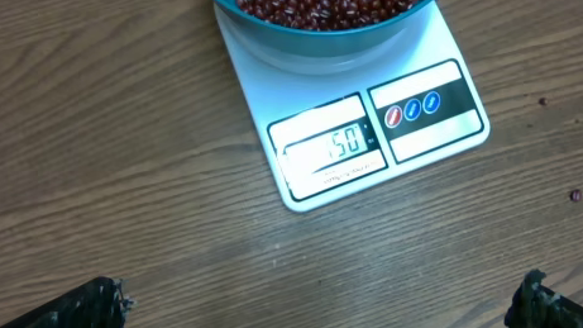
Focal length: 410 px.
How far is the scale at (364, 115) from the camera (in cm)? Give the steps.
Actual size ~ 15.1 cm
Edges: (252, 113), (453, 39)
Apparent size = sqrt((453 - 252)**2 + (113 - 39)**2) = 214 px
Distance from the camera = focal length * actual size / apparent size = 410 * 15.1 / 214 = 28.9 cm
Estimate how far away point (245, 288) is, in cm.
27.3
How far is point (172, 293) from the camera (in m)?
0.271
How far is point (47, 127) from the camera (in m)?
0.297
